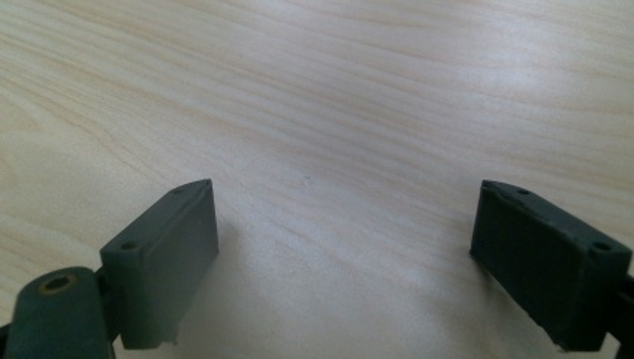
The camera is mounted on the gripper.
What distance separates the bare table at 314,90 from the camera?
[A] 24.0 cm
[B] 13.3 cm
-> [B]
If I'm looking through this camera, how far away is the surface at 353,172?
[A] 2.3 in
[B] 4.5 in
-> [B]
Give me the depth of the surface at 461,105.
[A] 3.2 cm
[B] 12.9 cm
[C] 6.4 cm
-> [B]
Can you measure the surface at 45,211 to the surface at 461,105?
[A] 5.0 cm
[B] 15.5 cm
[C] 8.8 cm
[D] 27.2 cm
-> [B]
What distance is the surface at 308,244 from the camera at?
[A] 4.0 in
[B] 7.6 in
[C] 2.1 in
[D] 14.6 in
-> [A]
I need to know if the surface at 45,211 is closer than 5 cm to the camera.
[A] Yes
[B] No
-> [B]
